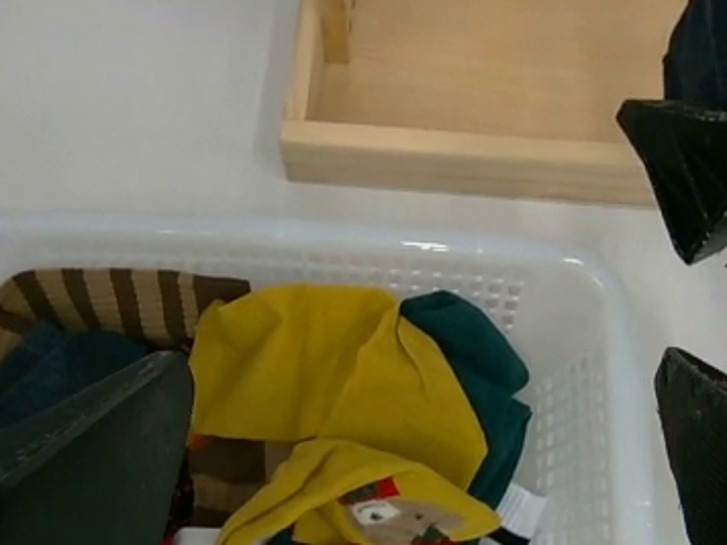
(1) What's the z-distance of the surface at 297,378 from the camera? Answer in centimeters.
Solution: 41 cm
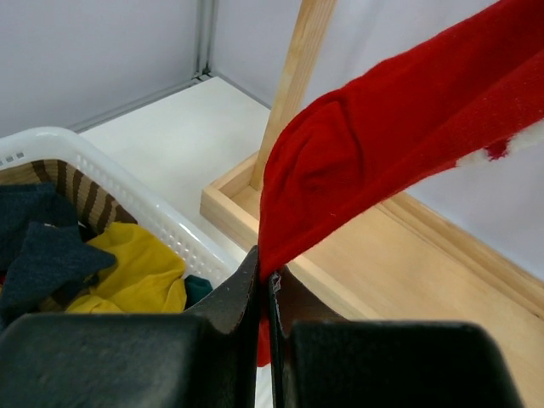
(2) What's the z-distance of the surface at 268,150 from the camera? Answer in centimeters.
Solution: 46 cm
